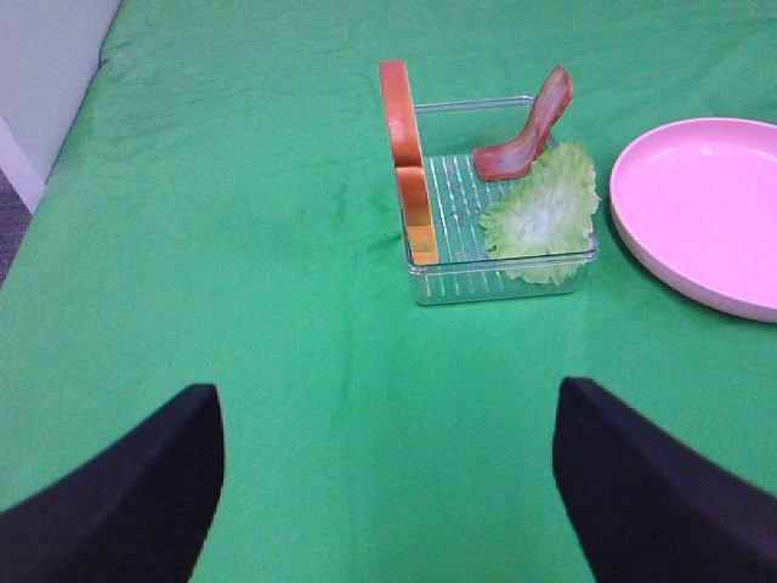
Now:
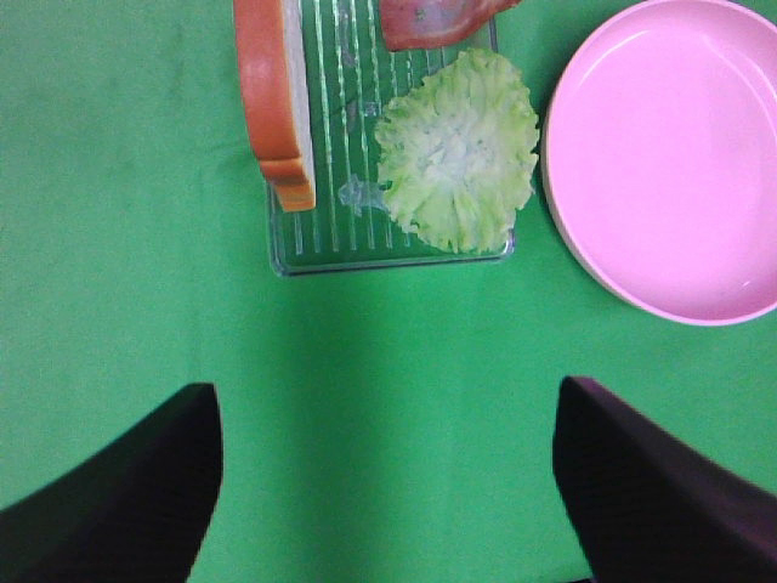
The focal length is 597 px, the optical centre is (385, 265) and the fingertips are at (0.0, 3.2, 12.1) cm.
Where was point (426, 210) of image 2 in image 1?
[527, 258]
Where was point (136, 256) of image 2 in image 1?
[308, 301]
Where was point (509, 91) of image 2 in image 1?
[568, 156]
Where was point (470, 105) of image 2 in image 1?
[546, 186]
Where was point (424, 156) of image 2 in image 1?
[519, 229]
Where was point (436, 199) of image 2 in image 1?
[533, 251]
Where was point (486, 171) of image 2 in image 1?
[565, 214]
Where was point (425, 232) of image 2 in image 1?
[528, 273]
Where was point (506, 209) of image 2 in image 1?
[585, 224]
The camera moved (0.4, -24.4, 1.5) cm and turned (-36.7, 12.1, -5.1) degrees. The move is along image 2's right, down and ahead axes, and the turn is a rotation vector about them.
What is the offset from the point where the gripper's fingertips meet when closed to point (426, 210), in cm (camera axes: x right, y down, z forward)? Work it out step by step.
Same point in image 1: (527, 258)
Lens distortion: small
Corrected for the turn = (527, 258) rotated by (36.7, -12.1, 5.1) degrees = (432, -173)
Parallax in y = -173 − 210 = -383 px
Pixels from centre = -173 − 265 = -438 px
Depth = (focal length × move down − pixels from centre × move ahead) ÷ parallax = (597 × (-24.4) − (-438) × 1.5) ÷ (-383) = (-14566.8 − (-657)) ÷ (-383) = -13909.8 ÷ (-383) = 36.3 cm
Right of the camera = (x − centre x) × depth ÷ focal length = (426 − 385) × 36.3 ÷ 597 = 2.5 cm
Down from the camera = (y − centre y) × depth ÷ focal length = (210 − 265) × 36.3 ÷ 597 = -3.3 cm
From the fingertips = (right, down, depth) − fingertips = (2.5, -3.3, 36.3) − (0.0, 3.2, 12.1) = (2.5, -6.5, 24.2) cm
Between the fingers? no
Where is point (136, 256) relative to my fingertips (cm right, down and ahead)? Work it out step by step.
Same point in image 1: (308, 301)
Lens distortion: small
Corrected for the turn = (308, 301) rotated by (36.7, -12.1, 5.1) degrees = (156, -156)
Parallax in y = -156 − 256 = -412 px
Pixels from centre = -156 − 265 = -421 px
Depth = (focal length × move down − pixels from centre × move ahead) ÷ parallax = (597 × (-24.4) − (-421) × 1.5) ÷ (-412) = (-14566.8 − (-631.5)) ÷ (-412) = -13935.3 ÷ (-412) = 33.8 cm
Right of the camera = (x − centre x) × depth ÷ focal length = (136 − 385) × 33.8 ÷ 597 = -14.1 cm
Down from the camera = (y − centre y) × depth ÷ focal length = (256 − 265) × 33.8 ÷ 597 = -0.5 cm
From the fingertips = (right, down, depth) − fingertips = (-14.1, -0.5, 33.8) − (0.0, 3.2, 12.1) = (-14.1, -3.7, 21.7) cm
Between the fingers? no
